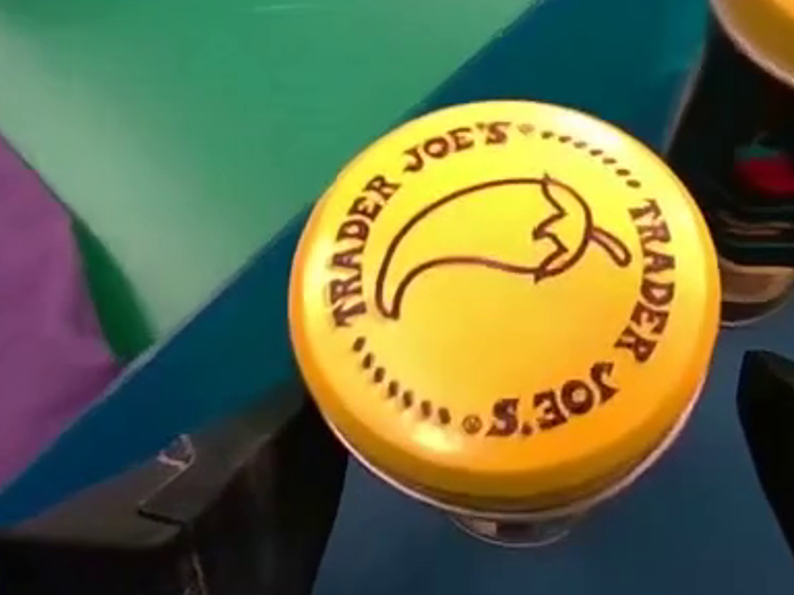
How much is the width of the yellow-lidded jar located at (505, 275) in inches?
1.9
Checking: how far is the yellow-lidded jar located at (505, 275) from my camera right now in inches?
2.9
